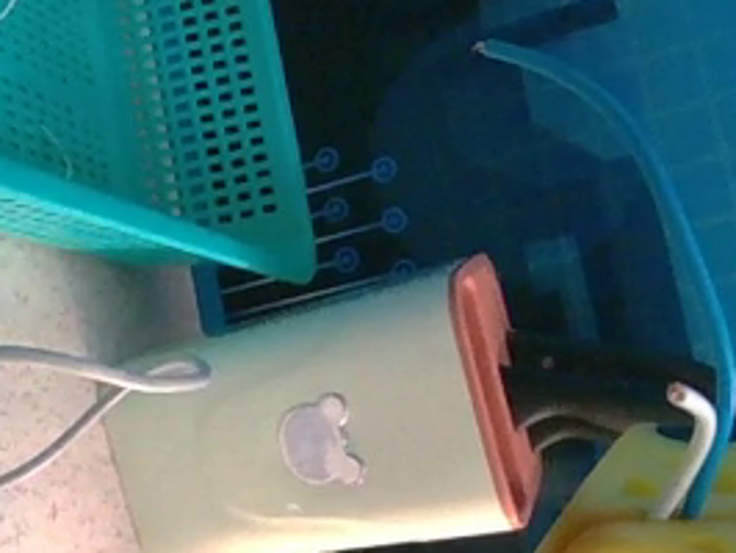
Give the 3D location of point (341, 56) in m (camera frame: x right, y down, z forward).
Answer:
(-0.021, -0.155, 0.778)

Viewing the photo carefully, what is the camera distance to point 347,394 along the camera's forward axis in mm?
524

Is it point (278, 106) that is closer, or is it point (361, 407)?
point (361, 407)

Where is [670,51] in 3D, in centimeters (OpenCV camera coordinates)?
(18.7, -14.0, 70.9)

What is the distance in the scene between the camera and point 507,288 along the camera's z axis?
2.365 feet

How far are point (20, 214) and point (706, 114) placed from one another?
1.453 ft

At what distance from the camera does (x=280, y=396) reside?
53.5 centimetres

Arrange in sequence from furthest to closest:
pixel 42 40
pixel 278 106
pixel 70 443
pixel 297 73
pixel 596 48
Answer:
pixel 297 73 → pixel 596 48 → pixel 278 106 → pixel 42 40 → pixel 70 443

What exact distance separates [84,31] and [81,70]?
0.030 metres

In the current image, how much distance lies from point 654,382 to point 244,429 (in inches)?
8.17

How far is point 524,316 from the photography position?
71.5 cm

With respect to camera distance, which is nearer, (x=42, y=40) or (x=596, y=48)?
(x=42, y=40)

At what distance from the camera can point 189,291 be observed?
0.710m

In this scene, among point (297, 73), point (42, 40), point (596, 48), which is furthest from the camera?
point (297, 73)

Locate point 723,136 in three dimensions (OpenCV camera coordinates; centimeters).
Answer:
(21.4, -8.4, 69.3)

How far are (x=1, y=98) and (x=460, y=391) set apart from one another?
0.276 meters

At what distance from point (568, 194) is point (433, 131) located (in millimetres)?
102

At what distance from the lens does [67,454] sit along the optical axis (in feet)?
1.725

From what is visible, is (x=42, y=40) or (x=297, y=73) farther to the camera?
(x=297, y=73)

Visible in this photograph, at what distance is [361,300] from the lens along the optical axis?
54.0 cm

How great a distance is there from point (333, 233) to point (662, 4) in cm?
25.6

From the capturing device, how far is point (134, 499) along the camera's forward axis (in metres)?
0.565

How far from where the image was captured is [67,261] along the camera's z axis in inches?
22.52
